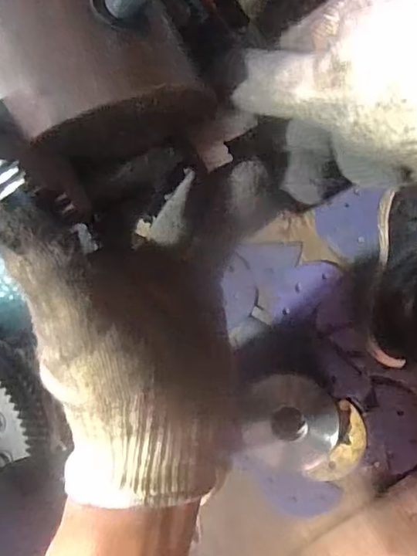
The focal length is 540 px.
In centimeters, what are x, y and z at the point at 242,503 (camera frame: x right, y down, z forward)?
(4.9, 31.3, 78.4)

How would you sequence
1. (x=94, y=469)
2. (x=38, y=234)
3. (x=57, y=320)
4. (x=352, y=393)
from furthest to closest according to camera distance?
(x=352, y=393)
(x=94, y=469)
(x=57, y=320)
(x=38, y=234)

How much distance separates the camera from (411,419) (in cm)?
71.2

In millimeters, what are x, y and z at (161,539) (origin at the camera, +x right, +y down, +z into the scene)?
(-20, 111, 243)

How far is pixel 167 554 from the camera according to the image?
0.248m

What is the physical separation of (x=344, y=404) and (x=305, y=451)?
0.087 m

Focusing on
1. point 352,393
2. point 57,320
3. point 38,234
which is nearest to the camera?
point 38,234

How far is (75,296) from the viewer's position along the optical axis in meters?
0.204

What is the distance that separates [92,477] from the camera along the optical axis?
0.228m

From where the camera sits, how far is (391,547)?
71.7 cm

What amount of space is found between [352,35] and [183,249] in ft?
0.426

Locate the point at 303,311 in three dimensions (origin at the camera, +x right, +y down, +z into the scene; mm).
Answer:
(129, 45, 745)

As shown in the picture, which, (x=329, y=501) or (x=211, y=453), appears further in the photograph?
(x=329, y=501)

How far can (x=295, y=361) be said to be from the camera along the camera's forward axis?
29.18 inches

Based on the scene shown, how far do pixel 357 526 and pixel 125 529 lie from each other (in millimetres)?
596

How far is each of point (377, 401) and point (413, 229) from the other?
241 millimetres

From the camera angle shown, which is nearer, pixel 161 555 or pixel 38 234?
pixel 38 234

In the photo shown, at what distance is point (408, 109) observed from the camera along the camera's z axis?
189 mm

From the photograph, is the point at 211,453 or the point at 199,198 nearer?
the point at 211,453

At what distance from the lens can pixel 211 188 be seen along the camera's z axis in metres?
0.275

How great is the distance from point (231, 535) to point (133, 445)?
25.14 inches

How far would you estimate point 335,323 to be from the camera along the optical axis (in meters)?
0.739
